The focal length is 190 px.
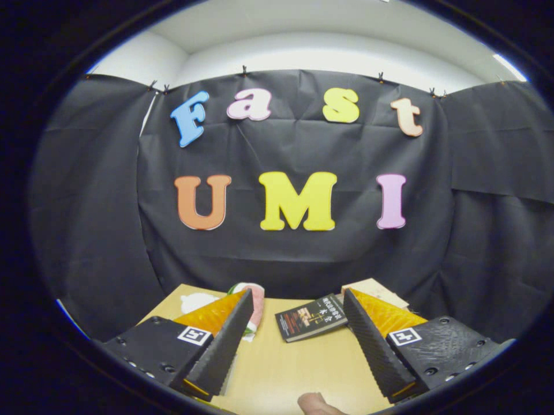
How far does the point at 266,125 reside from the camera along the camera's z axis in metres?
0.812

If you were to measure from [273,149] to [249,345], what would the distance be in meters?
0.934

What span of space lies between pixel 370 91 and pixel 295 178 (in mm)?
730

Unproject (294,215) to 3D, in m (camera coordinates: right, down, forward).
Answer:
(0.080, 0.044, 0.847)

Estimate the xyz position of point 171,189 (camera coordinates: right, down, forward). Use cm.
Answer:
(-60.1, -11.3, 91.9)

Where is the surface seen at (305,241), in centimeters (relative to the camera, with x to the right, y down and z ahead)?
(13.2, 18.2, 85.5)

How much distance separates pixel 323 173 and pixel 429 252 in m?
0.798

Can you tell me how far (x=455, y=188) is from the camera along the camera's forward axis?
2.236ft

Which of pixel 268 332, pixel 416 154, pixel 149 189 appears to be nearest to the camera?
pixel 268 332

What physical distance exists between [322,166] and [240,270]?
719mm

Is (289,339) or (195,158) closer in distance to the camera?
(289,339)

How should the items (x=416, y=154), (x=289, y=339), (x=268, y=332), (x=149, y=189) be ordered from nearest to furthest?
(x=289, y=339)
(x=268, y=332)
(x=416, y=154)
(x=149, y=189)

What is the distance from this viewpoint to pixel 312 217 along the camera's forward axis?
2.750 feet

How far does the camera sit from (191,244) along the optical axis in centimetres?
93.9

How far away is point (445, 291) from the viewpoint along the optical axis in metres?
0.626

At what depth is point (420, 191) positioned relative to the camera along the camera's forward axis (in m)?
0.763

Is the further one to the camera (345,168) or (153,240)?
(153,240)

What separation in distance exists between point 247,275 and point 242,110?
3.181ft

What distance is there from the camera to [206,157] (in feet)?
2.866

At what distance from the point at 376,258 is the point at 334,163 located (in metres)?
0.589

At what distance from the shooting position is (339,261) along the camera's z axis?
0.841m

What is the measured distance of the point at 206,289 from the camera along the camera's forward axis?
0.865m

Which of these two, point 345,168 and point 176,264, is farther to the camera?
point 176,264
